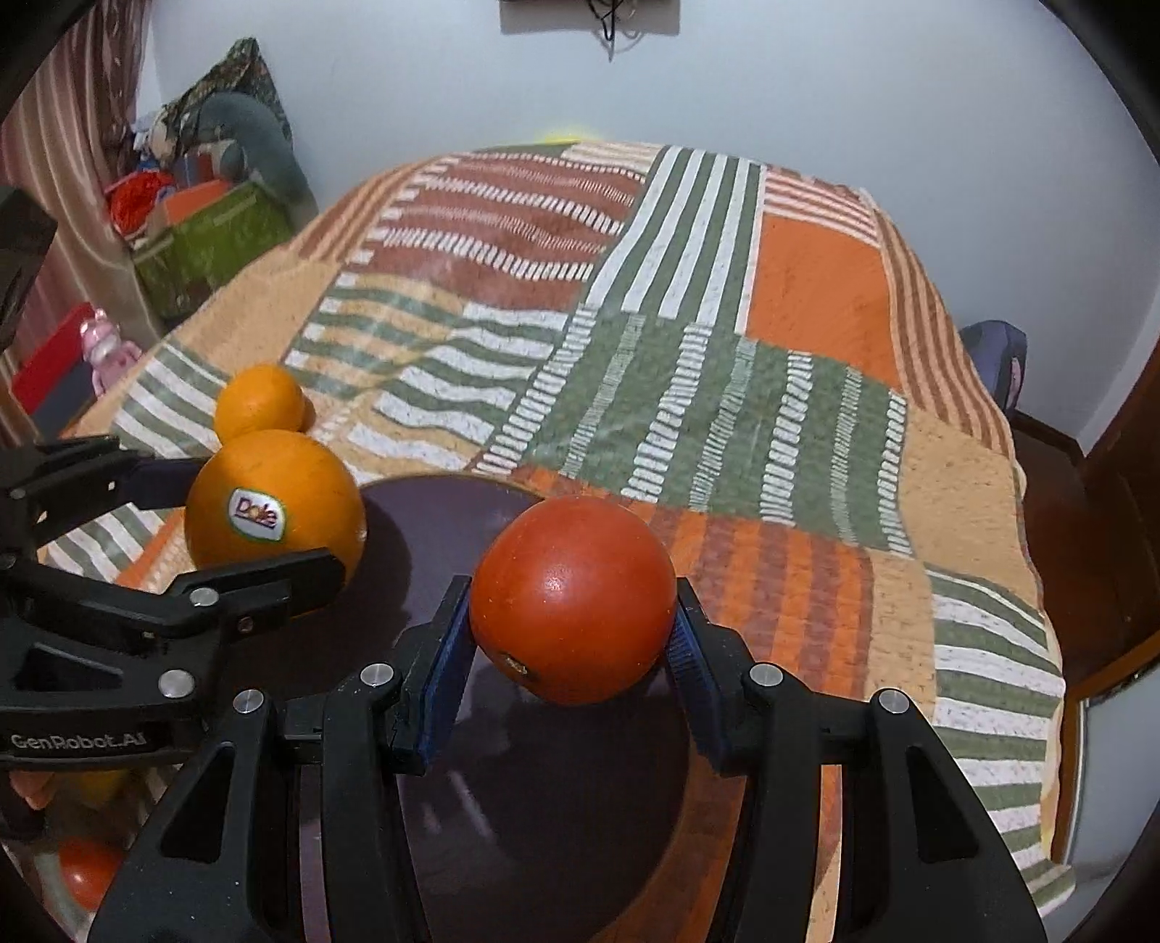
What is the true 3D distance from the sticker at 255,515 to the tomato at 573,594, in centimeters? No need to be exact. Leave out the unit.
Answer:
9
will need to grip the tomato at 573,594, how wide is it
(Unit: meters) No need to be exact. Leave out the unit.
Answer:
0.04
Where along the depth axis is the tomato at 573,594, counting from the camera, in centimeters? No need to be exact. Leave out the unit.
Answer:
9
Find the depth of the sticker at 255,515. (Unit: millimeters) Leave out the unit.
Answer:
106
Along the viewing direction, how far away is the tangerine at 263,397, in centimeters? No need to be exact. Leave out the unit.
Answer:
22
